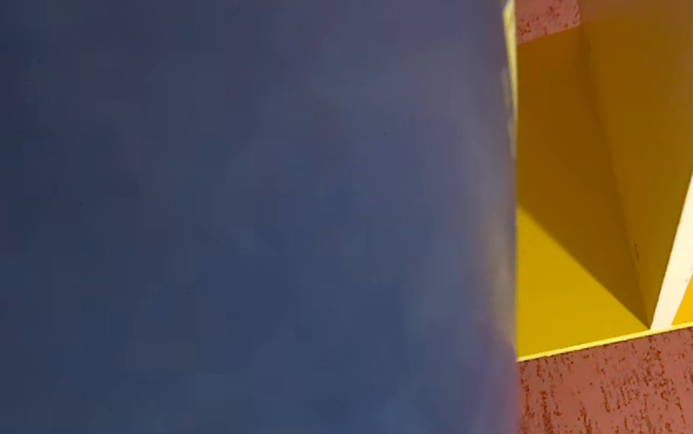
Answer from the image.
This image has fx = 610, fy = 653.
Q: Could you estimate how far the spot at 678,181 is from the camera, in centimeters? Format: JSON
A: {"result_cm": 17.5}
Q: distance camera the spot at 690,245
In centimeters, please. Format: JSON
A: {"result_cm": 20.4}
Q: The spot at 620,394 further away than the spot at 597,263? Format: JSON
A: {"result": true}
Q: What's the spatial distance between the spot at 620,394 and the spot at 690,245, in centimeters? Format: JSON
A: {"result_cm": 54.0}
Q: Measure the spot at 597,263 to the spot at 678,181, straight line. In centimeters, please. Format: JSON
A: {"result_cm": 18.1}
